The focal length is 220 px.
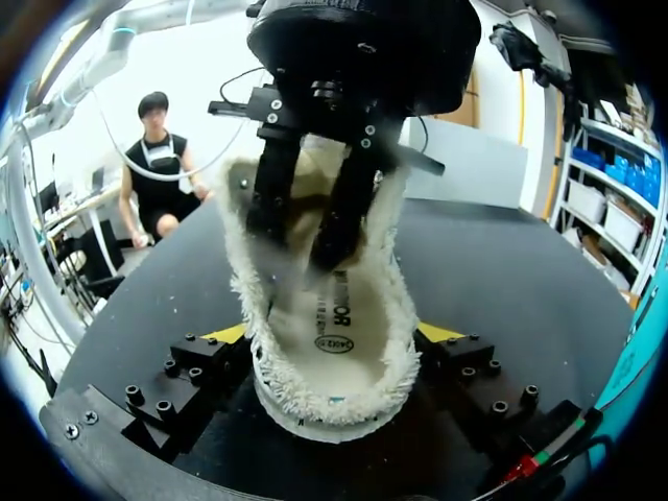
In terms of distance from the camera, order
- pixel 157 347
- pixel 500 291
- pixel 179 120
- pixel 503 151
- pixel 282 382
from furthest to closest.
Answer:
pixel 179 120 → pixel 503 151 → pixel 500 291 → pixel 157 347 → pixel 282 382

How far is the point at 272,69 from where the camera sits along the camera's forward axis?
0.068m

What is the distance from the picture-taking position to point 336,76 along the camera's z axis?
0.065m

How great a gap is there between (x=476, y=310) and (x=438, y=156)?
281 millimetres

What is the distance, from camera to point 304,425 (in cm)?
6.1

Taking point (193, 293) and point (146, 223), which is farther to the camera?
point (146, 223)

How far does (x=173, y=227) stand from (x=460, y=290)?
4.125 ft

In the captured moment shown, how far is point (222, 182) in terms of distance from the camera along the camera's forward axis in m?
0.111

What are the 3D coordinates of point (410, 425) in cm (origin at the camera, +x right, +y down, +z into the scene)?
(3.6, 8.3, 7.4)

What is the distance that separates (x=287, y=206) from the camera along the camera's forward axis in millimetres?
121

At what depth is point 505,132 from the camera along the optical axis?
101.7cm

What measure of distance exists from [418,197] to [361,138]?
11.71 inches

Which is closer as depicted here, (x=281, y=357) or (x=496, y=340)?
(x=281, y=357)

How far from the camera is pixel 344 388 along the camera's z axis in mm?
74

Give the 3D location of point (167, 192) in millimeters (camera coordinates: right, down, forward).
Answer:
(-963, -320, 987)

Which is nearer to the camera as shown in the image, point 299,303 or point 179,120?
point 299,303

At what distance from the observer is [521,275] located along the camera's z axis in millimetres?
167

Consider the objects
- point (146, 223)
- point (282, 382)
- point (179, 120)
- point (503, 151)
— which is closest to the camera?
point (282, 382)

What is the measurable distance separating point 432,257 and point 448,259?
1.7cm

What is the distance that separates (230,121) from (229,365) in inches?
68.39

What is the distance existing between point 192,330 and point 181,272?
81mm

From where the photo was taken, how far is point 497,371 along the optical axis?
5.6cm

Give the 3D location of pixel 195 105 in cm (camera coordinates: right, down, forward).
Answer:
(-107.2, -110.2, 120.1)
